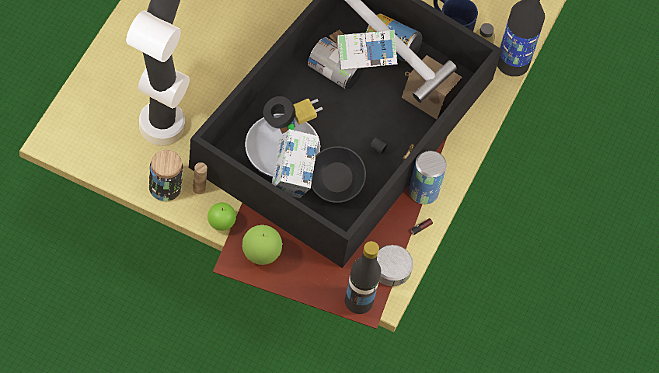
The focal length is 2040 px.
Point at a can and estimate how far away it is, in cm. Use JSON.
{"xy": [394, 265], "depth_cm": 425.4}
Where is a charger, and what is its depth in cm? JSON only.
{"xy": [305, 110], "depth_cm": 438.2}
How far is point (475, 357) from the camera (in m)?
4.970
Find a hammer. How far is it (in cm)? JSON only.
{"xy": [407, 54], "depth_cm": 441.3}
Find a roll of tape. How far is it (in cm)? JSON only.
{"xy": [284, 118], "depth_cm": 431.8}
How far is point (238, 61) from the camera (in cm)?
452.0
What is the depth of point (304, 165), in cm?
425.2
